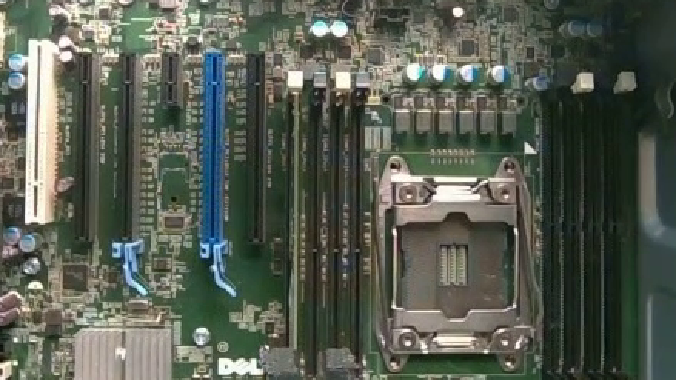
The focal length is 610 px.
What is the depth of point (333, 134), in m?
0.295
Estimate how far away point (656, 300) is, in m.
0.281
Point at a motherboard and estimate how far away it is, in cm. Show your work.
Position in the image: (247, 165)
Opposite edges: (5, 223), (625, 210)
Apparent size = √((625 − 5)² + (223 − 210)²) = 620 px
Actual size ≈ 30.1 cm
Distance = focal length × actual size / apparent size = 610 × 30.1 / 620 = 29.6 cm
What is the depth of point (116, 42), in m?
0.297
